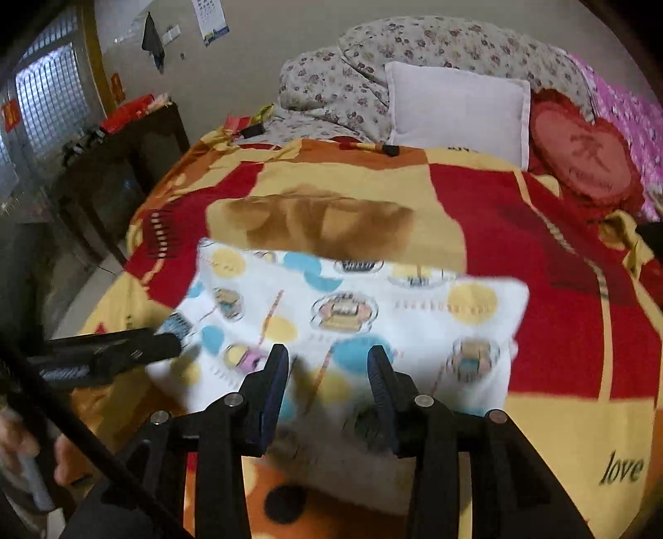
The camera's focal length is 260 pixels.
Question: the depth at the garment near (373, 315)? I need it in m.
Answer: I'd estimate 0.152 meters.

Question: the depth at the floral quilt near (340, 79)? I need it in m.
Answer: I'd estimate 0.580 meters.

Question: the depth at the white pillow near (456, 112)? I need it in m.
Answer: I'd estimate 0.434 meters.

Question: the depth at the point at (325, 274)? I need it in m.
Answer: I'd estimate 0.177 meters.

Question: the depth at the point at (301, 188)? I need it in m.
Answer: I'd estimate 0.316 meters.

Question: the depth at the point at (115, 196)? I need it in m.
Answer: I'd estimate 1.490 meters.

